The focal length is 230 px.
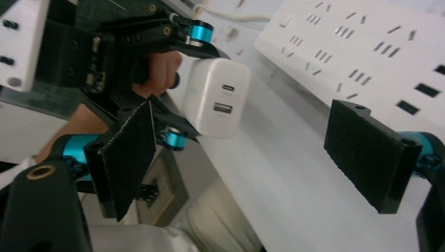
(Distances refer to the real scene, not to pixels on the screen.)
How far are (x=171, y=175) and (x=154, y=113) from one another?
1611 millimetres

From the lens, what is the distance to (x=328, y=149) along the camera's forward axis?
0.367ft

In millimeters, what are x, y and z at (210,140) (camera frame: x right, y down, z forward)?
(-16, 20, 333)

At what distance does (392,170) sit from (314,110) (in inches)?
6.24

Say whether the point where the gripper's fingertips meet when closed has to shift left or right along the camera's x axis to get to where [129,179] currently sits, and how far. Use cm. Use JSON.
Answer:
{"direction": "left", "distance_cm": 4.4}

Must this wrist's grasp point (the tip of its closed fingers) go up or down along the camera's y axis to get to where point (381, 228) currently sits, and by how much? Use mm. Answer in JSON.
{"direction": "down", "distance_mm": 62}

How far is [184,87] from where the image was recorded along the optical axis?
0.451 meters

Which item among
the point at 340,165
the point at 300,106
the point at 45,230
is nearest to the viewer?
the point at 45,230

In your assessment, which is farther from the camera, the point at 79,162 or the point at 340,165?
the point at 340,165

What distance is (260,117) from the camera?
27.3 centimetres

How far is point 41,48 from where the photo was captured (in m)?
0.150

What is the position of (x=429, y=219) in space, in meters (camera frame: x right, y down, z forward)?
(0.055, 0.025, 0.060)

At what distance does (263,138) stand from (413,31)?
0.156m

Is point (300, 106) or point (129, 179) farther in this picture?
point (300, 106)

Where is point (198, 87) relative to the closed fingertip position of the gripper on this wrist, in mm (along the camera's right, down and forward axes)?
(-24, -32, 30)

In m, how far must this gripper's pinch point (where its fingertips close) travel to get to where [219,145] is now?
0.203

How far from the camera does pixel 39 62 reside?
151 mm

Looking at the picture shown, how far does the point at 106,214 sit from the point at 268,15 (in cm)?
31.5

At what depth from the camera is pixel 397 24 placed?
0.163m

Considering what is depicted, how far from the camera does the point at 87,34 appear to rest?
0.552ft

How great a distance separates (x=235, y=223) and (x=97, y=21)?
39.8 centimetres

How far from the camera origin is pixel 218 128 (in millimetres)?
140

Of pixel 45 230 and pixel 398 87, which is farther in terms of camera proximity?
pixel 398 87

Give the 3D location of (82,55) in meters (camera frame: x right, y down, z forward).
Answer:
(-0.104, -0.053, 0.169)

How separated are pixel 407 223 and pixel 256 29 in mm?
289

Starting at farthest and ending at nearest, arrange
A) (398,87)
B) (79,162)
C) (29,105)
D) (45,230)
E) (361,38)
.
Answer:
(29,105), (361,38), (398,87), (79,162), (45,230)

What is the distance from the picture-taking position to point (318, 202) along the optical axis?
193mm
